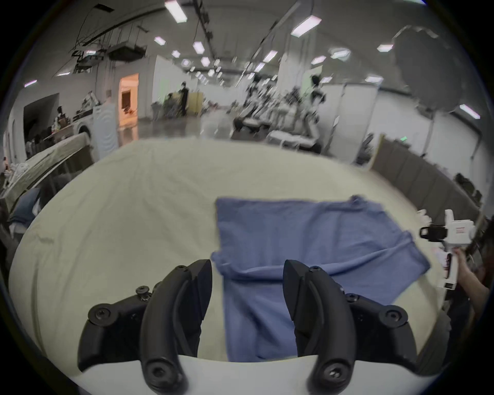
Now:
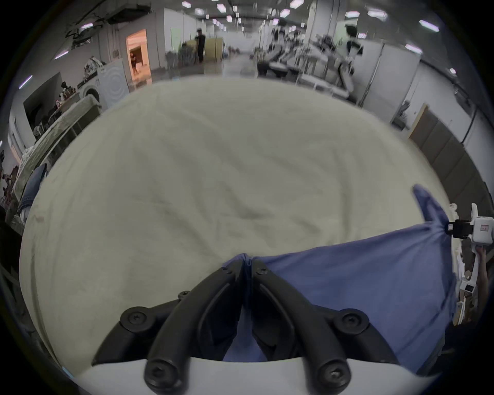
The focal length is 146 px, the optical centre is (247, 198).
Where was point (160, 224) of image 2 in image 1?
[175, 257]
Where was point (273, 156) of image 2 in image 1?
[246, 212]
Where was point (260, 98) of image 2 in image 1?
[236, 163]
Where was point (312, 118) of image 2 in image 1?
[276, 178]
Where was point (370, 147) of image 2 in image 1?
[324, 191]
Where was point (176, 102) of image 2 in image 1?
[170, 165]
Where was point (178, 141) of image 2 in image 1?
[179, 200]
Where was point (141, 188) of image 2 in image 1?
[156, 233]
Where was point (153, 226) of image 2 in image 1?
[170, 258]
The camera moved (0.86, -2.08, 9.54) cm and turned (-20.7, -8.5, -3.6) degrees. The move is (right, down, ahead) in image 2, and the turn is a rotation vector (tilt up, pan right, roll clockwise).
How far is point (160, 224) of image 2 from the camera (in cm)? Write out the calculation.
Match in image 1: (175, 257)
Lens distortion: too large to triangulate
Depth ≈ 13.5 cm
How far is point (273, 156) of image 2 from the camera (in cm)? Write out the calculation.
Match in image 1: (246, 212)
Lens distortion: small
With the camera's turn undone = (246, 212) rotated by (20.7, 8.5, 3.6) degrees = (269, 159)
Shift in x = 269 - 273 = -4 px, too small to triangulate
Depth ≈ 20.2 cm
